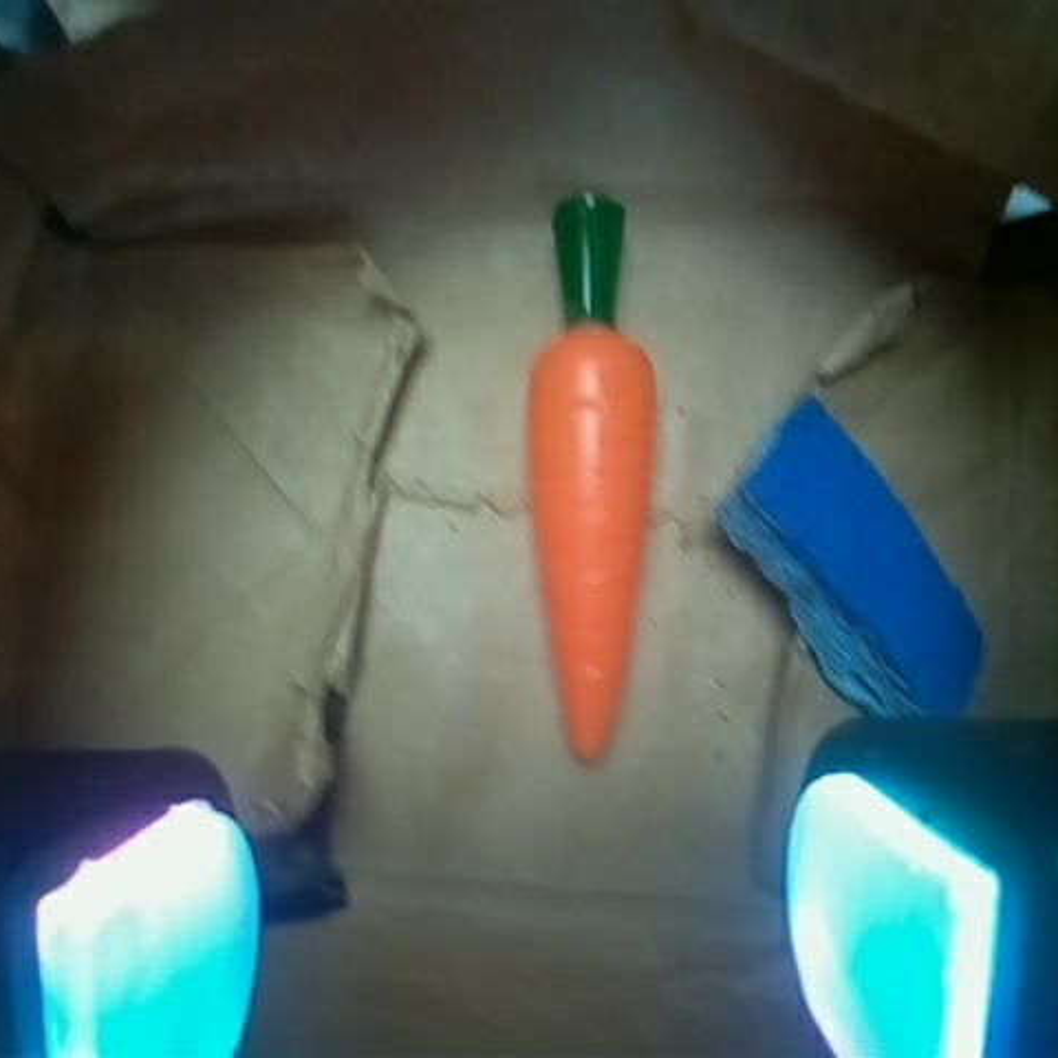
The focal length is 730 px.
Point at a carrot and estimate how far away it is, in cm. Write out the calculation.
Position in the image: (591, 505)
Opposite edges: (592, 192), (592, 761)
Apparent span = 761 − 192 = 569 px
Real span ≈ 13.0 cm
Distance from the camera = focal length × real span ÷ apparent span = 730 × 13.0 ÷ 569 = 16.7 cm
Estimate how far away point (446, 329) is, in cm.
18.4
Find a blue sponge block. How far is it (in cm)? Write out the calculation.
Position in the image: (860, 560)
Opposite edges: (792, 617), (919, 530)
Apparent span = √((919 − 792)² + (617 − 530)²) = 154 px
Real span ≈ 3.2 cm
Distance from the camera = focal length × real span ÷ apparent span = 730 × 3.2 ÷ 154 = 15.2 cm
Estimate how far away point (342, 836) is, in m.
0.172
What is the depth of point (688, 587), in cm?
17.6
